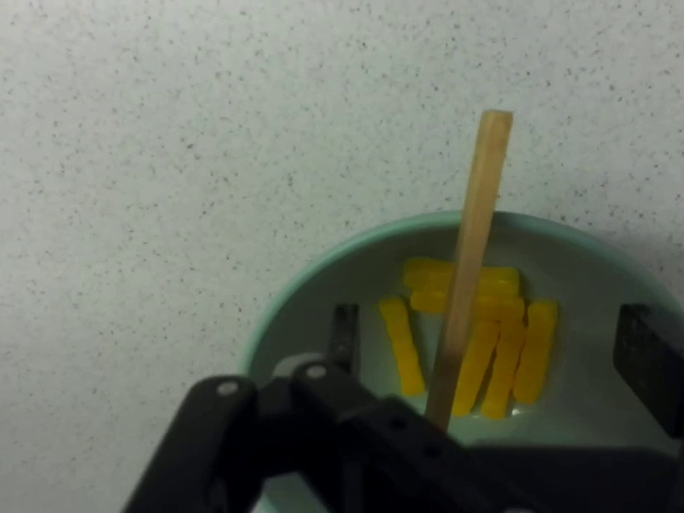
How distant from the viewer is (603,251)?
0.144 meters

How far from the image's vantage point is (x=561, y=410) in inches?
8.94

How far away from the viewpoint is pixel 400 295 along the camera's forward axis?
235mm

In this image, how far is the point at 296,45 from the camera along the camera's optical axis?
22.4cm

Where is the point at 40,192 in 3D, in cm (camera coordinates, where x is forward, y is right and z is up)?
(26.7, -14.5, 3.1)

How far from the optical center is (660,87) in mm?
205

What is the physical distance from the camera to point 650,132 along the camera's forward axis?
0.693 feet

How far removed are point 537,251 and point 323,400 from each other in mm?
124

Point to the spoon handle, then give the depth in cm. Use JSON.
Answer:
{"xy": [475, 227], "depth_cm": 13.9}

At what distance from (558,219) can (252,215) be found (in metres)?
0.143

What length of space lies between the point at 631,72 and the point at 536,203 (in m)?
0.065

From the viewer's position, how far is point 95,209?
0.874 feet

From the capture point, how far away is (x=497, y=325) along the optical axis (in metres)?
0.227

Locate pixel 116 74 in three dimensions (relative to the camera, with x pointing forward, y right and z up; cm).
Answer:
(24.0, -9.9, 8.0)

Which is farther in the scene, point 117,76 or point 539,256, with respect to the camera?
point 117,76

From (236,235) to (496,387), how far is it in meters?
0.144

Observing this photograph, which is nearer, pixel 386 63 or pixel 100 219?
pixel 386 63

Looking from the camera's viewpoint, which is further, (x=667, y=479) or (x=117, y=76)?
(x=117, y=76)
